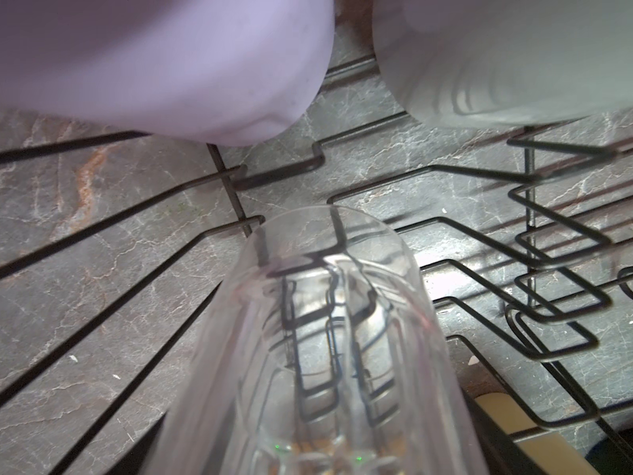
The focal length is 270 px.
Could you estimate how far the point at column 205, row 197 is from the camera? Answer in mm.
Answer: 153 millimetres.
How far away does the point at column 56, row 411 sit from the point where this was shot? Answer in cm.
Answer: 19.9 centimetres.
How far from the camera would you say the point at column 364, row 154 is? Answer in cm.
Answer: 15.0 centimetres.
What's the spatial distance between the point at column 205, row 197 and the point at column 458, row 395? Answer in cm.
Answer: 14.5 centimetres.
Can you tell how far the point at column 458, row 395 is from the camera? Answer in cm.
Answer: 7.9 centimetres.
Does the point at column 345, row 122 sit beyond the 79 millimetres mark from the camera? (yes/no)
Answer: Yes.
